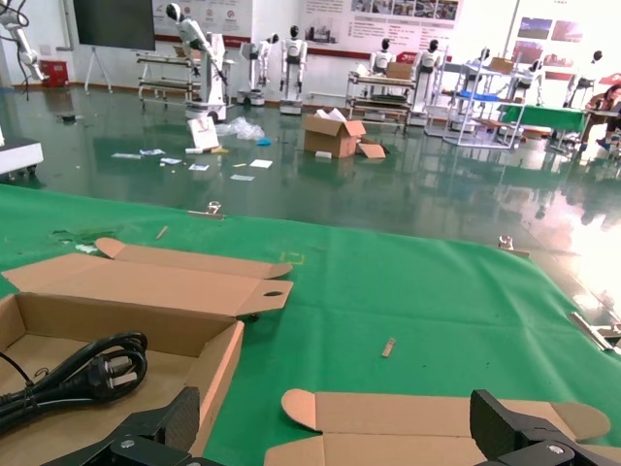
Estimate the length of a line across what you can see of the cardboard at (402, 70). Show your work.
Physical size: about 34.6 cm
Opposite edges: (387, 69), (411, 72)
Apparent size = sqrt((411 - 387)^2 + (72 - 69)^2) = 24 px
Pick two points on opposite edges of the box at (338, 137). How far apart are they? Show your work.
Physical size: about 59.5 cm
Opposite edges: (304, 134), (357, 140)
Apparent size = sqrt((357 - 304)^2 + (140 - 134)^2) = 53 px
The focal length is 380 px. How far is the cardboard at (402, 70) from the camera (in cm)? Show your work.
Distance from the camera = focal length * physical size / apparent size = 380 * 34.6 / 24 = 547.8 cm
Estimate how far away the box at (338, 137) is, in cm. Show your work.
Distance from the camera = focal length * physical size / apparent size = 380 * 59.5 / 53 = 426.6 cm
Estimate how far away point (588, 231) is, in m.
3.04
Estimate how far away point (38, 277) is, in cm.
43.2
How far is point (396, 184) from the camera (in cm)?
358.1
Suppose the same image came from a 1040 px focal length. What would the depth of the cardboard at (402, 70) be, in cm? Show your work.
Distance from the camera = focal length * physical size / apparent size = 1040 * 34.6 / 24 = 1499.3 cm
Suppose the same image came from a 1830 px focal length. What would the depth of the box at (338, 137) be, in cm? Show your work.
Distance from the camera = focal length * physical size / apparent size = 1830 * 59.5 / 53 = 2054.4 cm
